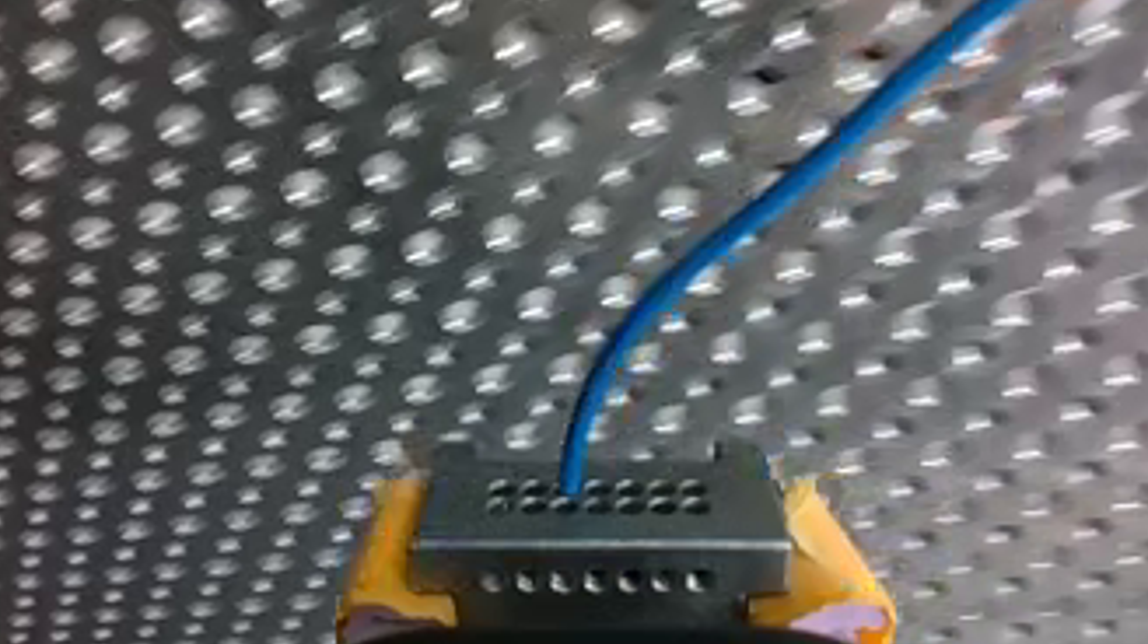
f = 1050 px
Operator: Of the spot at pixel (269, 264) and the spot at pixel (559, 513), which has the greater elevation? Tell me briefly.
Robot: The one that's higher is the spot at pixel (559, 513).
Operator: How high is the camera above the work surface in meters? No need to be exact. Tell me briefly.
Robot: The camera is 0.19m above the work surface.
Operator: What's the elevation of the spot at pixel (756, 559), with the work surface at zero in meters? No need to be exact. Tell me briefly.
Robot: Measured up from the work surface, the spot at pixel (756, 559) is at 0.11m.
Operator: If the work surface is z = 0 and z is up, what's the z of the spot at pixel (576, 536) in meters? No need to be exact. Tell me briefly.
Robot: Relative to the work surface, the height of the spot at pixel (576, 536) is 0.11m.
